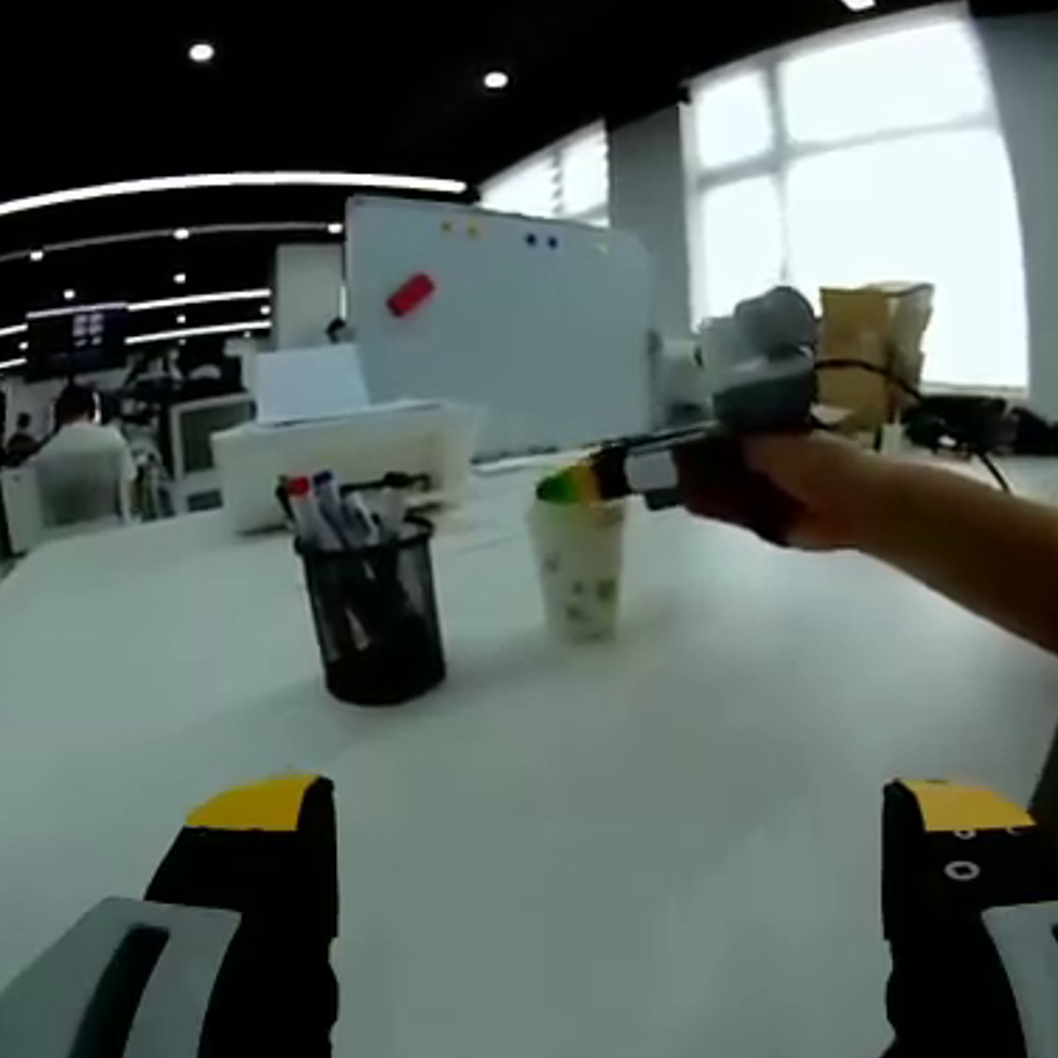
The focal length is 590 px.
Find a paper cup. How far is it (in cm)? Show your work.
Location: (579, 540)
Opposite edges: (540, 571), (621, 571)
Size in pixels = 621 − 540 = 81 px
Actual size ≈ 5.5 cm
Depth = focal length × actual size ÷ size in pixels = 590 × 5.5 ÷ 81 = 40.1 cm
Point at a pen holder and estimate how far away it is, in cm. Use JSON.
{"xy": [371, 601], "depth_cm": 31.4}
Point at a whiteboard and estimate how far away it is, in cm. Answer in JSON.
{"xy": [529, 329], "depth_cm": 140.1}
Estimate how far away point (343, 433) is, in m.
0.809
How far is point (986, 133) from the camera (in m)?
1.604
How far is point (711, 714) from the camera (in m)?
0.309
